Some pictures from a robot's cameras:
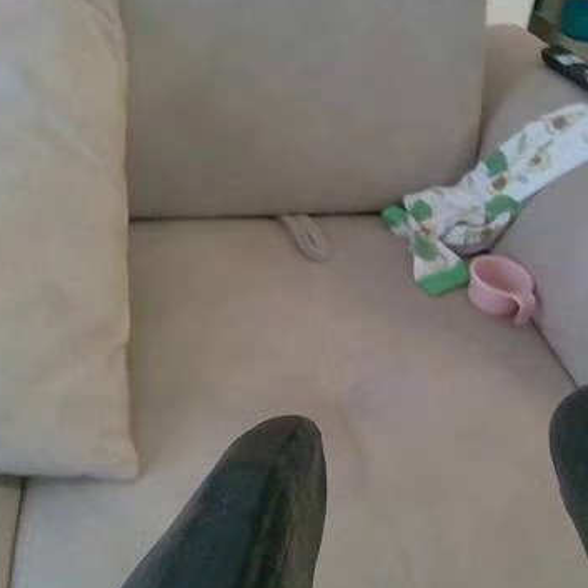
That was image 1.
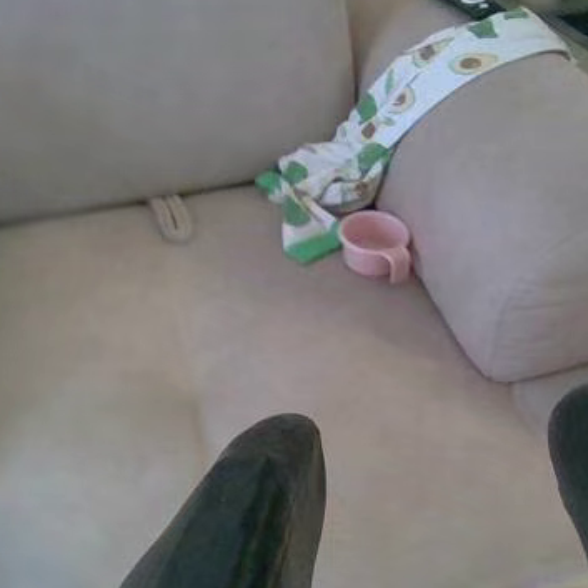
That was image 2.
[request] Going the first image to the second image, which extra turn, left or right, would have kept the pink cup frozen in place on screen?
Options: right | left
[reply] left
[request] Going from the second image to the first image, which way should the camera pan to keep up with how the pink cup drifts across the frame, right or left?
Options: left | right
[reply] right
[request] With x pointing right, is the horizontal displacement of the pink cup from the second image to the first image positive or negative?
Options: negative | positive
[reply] positive
